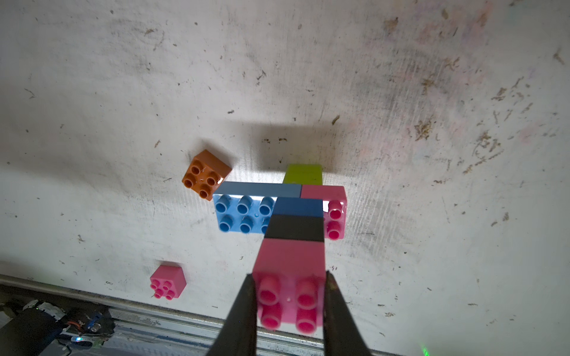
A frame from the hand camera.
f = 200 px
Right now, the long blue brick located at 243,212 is 6.4cm from the gripper tips.
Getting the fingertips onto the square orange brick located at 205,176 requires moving 7.9cm to the left, 0.5cm up and 9.8cm forward.
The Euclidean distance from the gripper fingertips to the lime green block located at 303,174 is 9.5cm.
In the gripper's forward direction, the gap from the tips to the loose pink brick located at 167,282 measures 9.9cm.
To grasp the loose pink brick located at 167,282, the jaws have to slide left.
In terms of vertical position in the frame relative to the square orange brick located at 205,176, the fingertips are further down.
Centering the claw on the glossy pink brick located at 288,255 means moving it 0.1cm to the left and 1.5cm up.
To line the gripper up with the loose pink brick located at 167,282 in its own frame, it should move 15.1cm to the left and 13.2cm down.
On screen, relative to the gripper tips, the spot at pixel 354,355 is lower.
